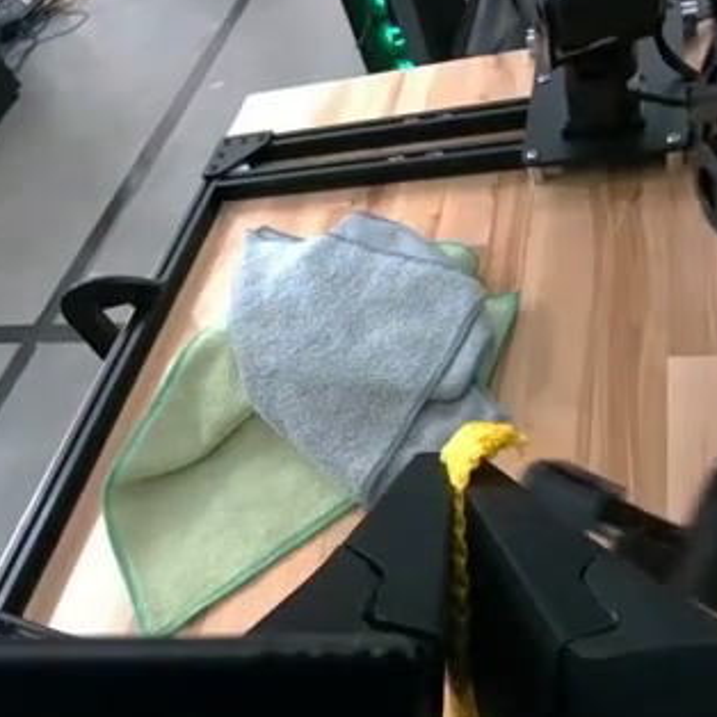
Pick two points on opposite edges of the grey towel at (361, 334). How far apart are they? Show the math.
True span ~ 16.8 cm
Edge pixels: (254, 406), (455, 271)
Apparent span = sqrt((455 - 254)**2 + (406 - 271)**2) = 242 px
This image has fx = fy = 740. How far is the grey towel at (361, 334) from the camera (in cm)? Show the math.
Depth = focal length * true span / apparent span = 740 * 16.8 / 242 = 51.4 cm
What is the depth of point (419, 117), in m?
0.692
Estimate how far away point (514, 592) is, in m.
0.071
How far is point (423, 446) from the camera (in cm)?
47.1
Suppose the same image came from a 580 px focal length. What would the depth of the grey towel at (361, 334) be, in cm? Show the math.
Depth = focal length * true span / apparent span = 580 * 16.8 / 242 = 40.3 cm
